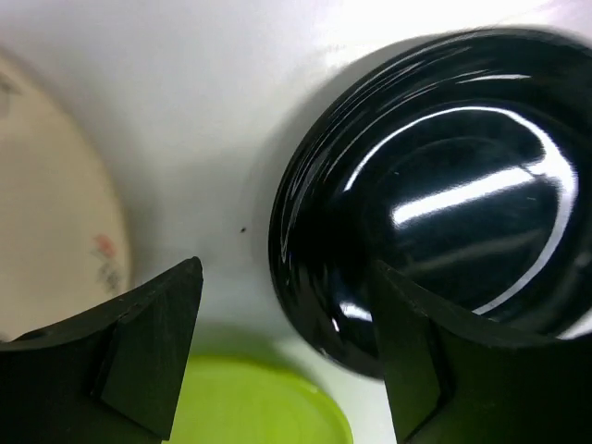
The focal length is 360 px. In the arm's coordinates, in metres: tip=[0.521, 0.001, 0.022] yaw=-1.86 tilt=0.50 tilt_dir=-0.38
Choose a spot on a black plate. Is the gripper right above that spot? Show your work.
Black plate: pixel (445, 170)
Where the gripper would land: (283, 267)
Error right in the image ~ 0.064 m
Error up in the image ~ 0.039 m
Image right, in the arm's axes = (cos(yaw), sin(yaw)) = (cos(-1.86), sin(-1.86)) = (-0.285, -0.958)
Image up, in the arm's axes = (-sin(yaw), cos(yaw)) = (0.958, -0.285)
Move = error right * image right + error up * image up = 0.064 * (-0.285, -0.958) + 0.039 * (0.958, -0.285) = (0.019, -0.072) m
Goal = tip + move = (0.521, 0.001) + (0.019, -0.072) = (0.540, -0.071) m
Length of the move = sqrt(0.019**2 + (-0.072)**2) = 0.074 m
Lined up (within 0.02 m)? 0.074 >= 0.02, so no
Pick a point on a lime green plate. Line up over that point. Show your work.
Lime green plate: pixel (235, 401)
Where the gripper would land: (283, 267)
Error right in the image ~ -0.025 m
Error up in the image ~ -0.080 m
Image right, in the arm's axes = (cos(yaw), sin(yaw)) = (cos(-1.86), sin(-1.86)) = (-0.285, -0.958)
Image up, in the arm's axes = (-sin(yaw), cos(yaw)) = (0.958, -0.285)
Move = error right * image right + error up * image up = -0.025 * (-0.285, -0.958) + (-0.080) * (0.958, -0.285) = (-0.070, 0.047) m
Goal = tip + move = (0.521, 0.001) + (-0.070, 0.047) = (0.451, 0.048) m
Length of the move = sqrt((-0.070)**2 + 0.047**2) = 0.084 m
Already lined up (within 0.02 m)? 0.084 >= 0.02, so no
